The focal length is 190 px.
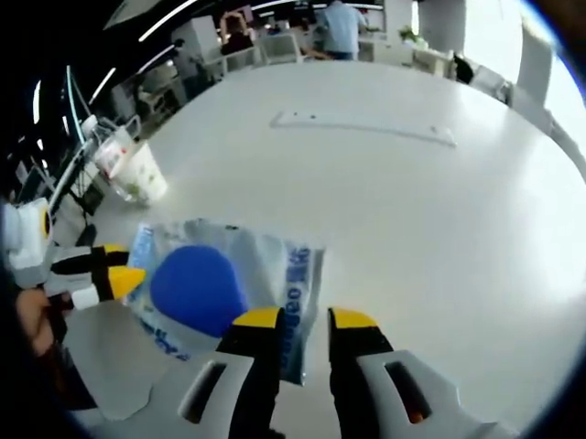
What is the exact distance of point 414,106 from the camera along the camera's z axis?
282mm

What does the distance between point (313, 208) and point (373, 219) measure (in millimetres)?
55

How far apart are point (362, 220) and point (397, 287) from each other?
6.6cm

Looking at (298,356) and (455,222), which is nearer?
(298,356)

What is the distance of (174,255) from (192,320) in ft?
0.221

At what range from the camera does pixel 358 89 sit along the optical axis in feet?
1.122

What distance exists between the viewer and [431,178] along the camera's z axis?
0.593 ft

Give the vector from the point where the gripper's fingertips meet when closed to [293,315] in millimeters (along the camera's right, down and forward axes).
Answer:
(-17, 5, -11)

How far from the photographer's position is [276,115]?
300 mm

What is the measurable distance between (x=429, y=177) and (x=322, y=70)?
51.9cm

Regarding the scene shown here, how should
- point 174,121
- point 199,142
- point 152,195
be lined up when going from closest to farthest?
point 152,195, point 199,142, point 174,121

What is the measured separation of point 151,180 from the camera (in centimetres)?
20.5

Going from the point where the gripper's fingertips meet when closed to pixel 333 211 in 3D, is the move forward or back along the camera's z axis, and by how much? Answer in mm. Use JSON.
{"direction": "forward", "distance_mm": 47}

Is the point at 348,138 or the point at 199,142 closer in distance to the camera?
the point at 348,138

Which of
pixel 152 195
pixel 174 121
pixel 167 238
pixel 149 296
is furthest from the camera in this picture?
pixel 174 121

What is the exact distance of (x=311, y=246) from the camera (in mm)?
147

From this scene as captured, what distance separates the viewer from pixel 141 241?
0.165 meters

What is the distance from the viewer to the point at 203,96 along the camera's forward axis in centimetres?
52.4

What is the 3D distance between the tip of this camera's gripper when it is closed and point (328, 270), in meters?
0.028

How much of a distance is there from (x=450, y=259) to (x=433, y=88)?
21.37 inches

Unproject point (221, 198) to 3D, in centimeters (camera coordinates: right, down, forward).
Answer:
(-9.2, -2.8, 20.6)

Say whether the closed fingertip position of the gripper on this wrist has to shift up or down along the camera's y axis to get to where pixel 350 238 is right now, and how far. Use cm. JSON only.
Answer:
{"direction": "up", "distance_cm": 4.2}

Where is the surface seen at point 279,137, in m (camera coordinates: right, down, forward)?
(-0.031, -0.121, 0.257)

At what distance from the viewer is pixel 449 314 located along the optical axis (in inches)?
4.23

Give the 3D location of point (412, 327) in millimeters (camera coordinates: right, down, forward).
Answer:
(81, 77, 110)

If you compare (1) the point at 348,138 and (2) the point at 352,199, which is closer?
(2) the point at 352,199

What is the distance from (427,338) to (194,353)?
0.181m
